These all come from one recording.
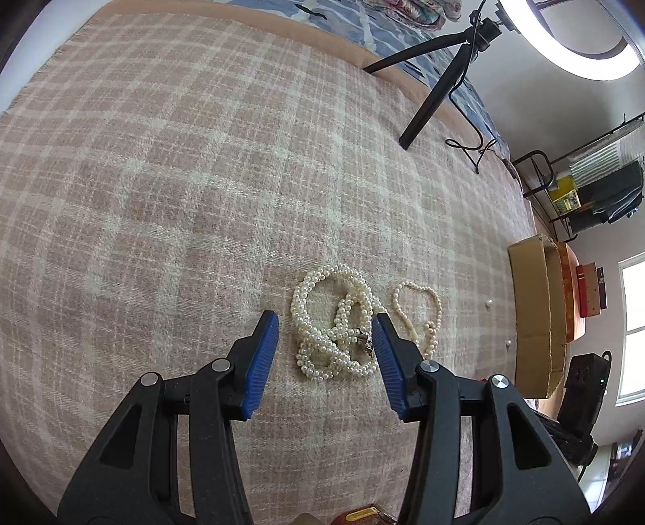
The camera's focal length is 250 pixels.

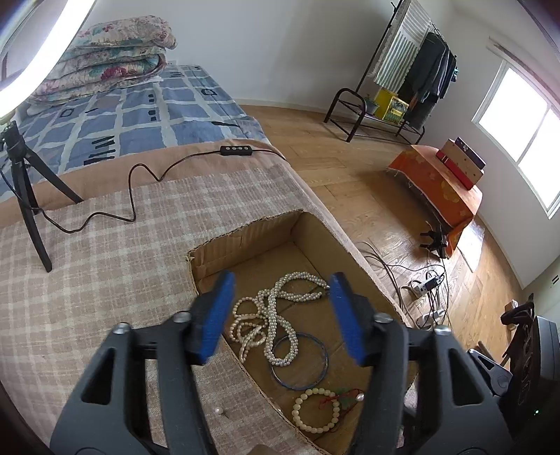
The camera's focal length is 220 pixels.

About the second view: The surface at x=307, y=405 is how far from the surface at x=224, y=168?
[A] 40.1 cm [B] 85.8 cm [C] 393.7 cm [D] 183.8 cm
A
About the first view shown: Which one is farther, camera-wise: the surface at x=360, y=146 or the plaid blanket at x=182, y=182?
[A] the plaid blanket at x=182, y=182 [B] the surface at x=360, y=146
B
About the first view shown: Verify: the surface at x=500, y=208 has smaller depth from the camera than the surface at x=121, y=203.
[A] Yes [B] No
B
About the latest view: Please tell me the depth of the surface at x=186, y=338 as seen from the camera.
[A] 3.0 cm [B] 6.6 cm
B
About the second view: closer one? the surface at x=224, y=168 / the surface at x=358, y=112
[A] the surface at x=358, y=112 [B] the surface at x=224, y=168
B
